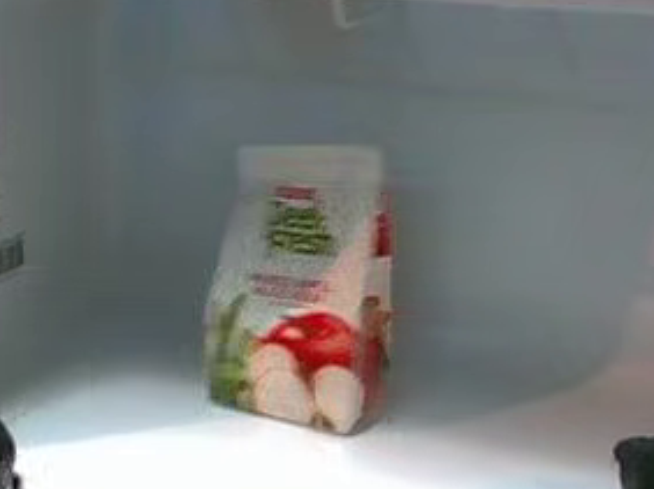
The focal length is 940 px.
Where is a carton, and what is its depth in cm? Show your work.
Position in the image: (304, 288)
Edge pixels: (296, 147), (296, 425)
Size in pixels = 425 - 147 = 278 px
Real size ≈ 12.0 cm
Distance from the camera = focal length × real size / size in pixels = 940 × 12.0 / 278 = 40.6 cm
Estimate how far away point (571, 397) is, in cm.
43.6
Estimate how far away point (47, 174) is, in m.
0.462
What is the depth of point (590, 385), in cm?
43.5
